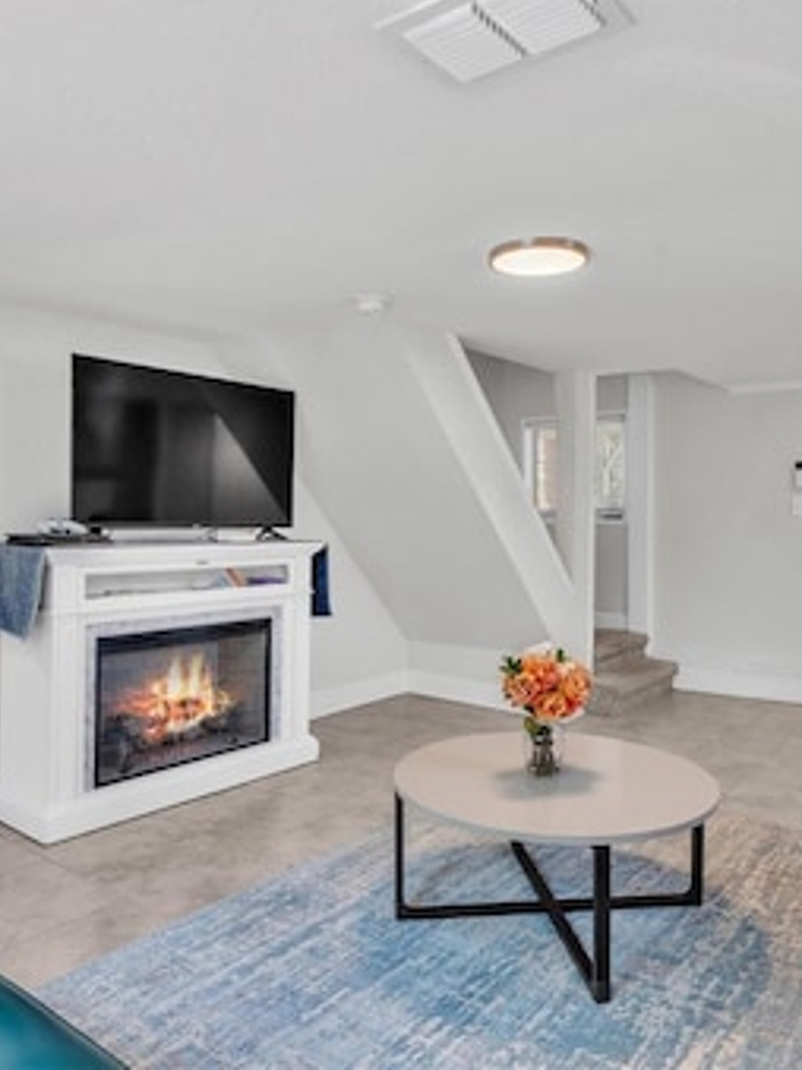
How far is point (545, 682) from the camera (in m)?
2.475
